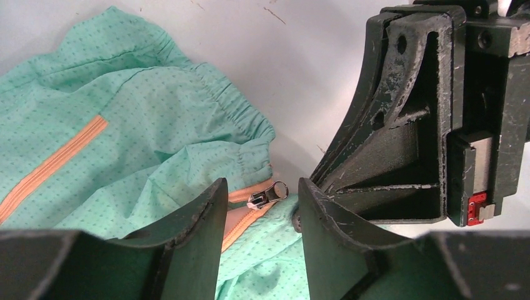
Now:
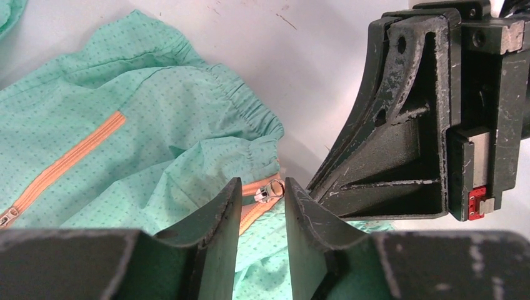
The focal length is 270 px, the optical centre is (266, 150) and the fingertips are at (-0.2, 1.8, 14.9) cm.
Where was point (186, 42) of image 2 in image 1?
[169, 39]
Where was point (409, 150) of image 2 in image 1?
[407, 154]
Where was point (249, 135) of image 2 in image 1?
[238, 139]
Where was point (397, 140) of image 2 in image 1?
[395, 143]
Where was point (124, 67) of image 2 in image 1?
[103, 68]
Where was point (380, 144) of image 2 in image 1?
[377, 147]
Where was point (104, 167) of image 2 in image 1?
[86, 173]
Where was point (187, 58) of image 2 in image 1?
[170, 56]
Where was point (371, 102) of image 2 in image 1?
[369, 104]
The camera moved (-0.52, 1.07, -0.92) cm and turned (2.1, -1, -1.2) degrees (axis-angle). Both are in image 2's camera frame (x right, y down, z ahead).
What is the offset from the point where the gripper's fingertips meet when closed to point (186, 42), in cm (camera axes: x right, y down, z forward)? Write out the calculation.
In image 1: (169, 39)
Lens distortion: small
With the camera's turn undone = (169, 39) rotated by (-2.1, 1, 1.2) degrees = (178, 49)
Parallax in x = 178 - 186 = -8 px, too small to triangulate
Estimated depth: about 25.7 cm
Right of the camera = (x - centre x) * depth / focal length = (186 - 266) * 25.7 / 270 = -7.6 cm
Down from the camera = (y - centre y) * depth / focal length = (42 - 150) * 25.7 / 270 = -10.3 cm
Offset = (right, down, depth) - fingertips = (-7.6, -10.3, 25.7) - (-0.2, 1.8, 14.9) = (-7.4, -12.1, 10.8) cm
Between the fingers? no
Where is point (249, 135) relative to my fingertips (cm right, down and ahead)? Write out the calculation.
In image 1: (238, 139)
Lens distortion: small
With the camera's turn undone = (238, 139) rotated by (-2.1, 1, 1.2) degrees = (243, 148)
Parallax in y = 148 - 135 = 13 px
Pixels from centre = 148 - 150 = -2 px
Depth = (focal length * move down - pixels from centre * move ahead) / parallax = (270 * 1.07 - (-2) * (-0.92)) / 13 = (288.9 - 1.84) / 13 = 287.06 / 13 = 22.1 cm
Right of the camera = (x - centre x) * depth / focal length = (249 - 266) * 22.1 / 270 = -1.4 cm
Down from the camera = (y - centre y) * depth / focal length = (135 - 150) * 22.1 / 270 = -1.2 cm
Offset = (right, down, depth) - fingertips = (-1.4, -1.2, 22.1) - (-0.2, 1.8, 14.9) = (-1.2, -3.0, 7.2) cm
Between the fingers? no
